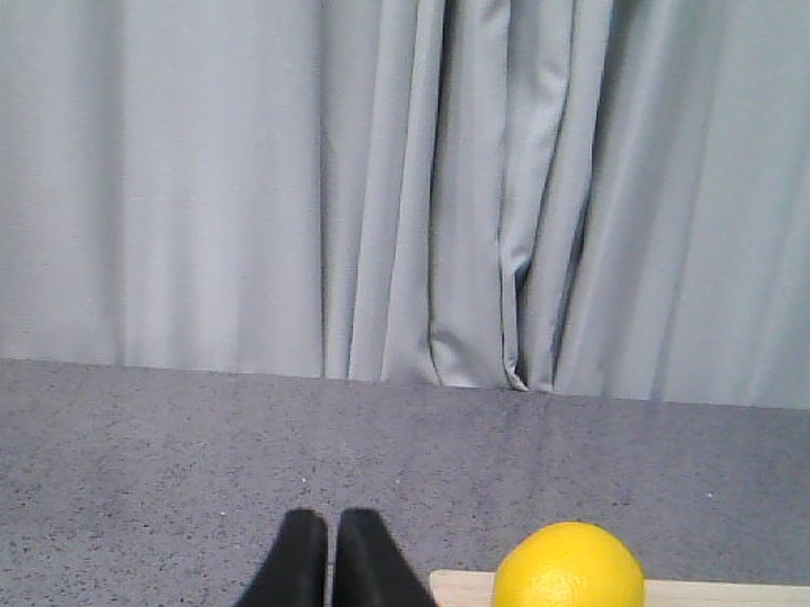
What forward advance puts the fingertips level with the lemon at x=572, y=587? 203 millimetres.
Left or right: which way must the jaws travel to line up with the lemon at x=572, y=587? Right.
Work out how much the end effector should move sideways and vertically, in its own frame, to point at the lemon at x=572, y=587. 115 millimetres to the right, then 163 millimetres down.
